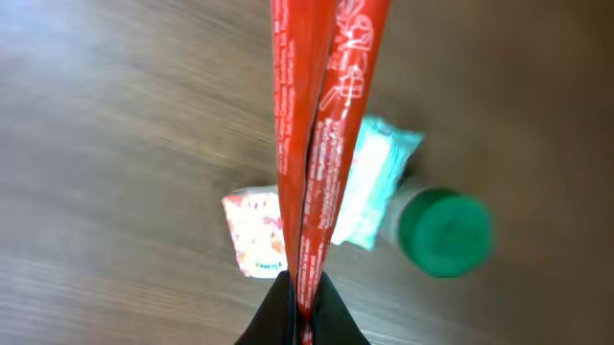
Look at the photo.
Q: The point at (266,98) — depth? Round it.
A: 27 centimeters
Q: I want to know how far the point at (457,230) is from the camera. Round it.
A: 23 centimeters
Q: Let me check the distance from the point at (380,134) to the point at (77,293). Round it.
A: 30 centimeters
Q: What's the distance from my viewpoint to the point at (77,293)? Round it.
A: 27 centimeters
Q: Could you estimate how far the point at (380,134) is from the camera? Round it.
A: 26 centimeters
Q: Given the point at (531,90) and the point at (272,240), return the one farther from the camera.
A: The point at (531,90)
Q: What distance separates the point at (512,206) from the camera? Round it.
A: 34 centimeters
